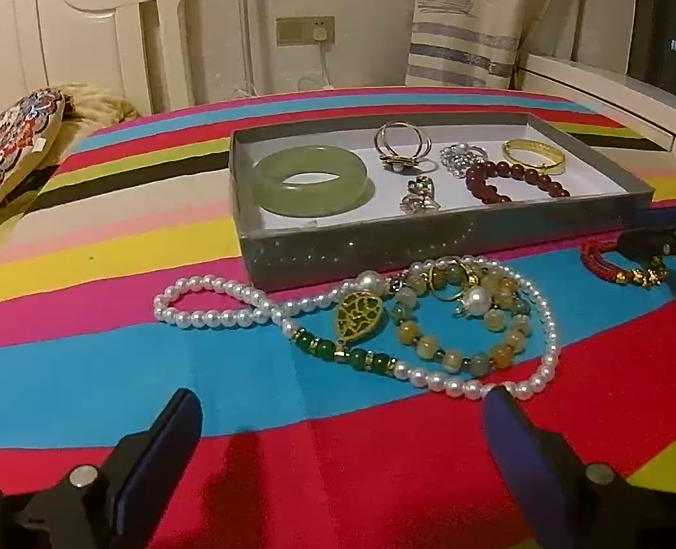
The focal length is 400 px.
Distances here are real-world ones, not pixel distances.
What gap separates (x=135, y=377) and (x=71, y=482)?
96 mm

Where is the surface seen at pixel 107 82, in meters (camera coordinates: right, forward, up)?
(-0.670, 0.933, 0.564)

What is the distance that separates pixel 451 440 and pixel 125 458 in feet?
0.35

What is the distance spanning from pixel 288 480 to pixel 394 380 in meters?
0.06

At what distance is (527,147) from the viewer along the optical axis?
1.123 ft

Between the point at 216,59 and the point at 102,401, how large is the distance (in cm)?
115.2

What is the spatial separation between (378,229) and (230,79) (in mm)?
1109

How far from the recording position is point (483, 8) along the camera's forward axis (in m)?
0.78

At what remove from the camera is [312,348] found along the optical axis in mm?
161

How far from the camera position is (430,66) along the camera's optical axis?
89.2cm

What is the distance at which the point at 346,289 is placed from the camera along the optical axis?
0.609 ft

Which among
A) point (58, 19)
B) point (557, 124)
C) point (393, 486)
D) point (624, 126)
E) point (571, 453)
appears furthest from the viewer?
point (58, 19)

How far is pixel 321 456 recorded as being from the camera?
0.416ft

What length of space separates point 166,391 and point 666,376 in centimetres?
22.8

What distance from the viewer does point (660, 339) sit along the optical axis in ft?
0.52

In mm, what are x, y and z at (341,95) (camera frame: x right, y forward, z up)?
(5, 516, 248)

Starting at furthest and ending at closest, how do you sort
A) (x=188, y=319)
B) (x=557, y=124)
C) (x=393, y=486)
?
1. (x=557, y=124)
2. (x=188, y=319)
3. (x=393, y=486)

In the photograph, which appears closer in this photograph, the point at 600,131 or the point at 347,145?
the point at 347,145

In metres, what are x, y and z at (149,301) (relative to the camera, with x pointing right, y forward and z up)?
(-0.098, 0.191, -0.013)

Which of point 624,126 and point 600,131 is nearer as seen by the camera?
point 600,131

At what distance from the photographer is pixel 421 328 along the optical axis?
0.17 m

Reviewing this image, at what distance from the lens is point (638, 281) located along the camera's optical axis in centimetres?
19.1

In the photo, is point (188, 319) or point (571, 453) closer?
point (571, 453)
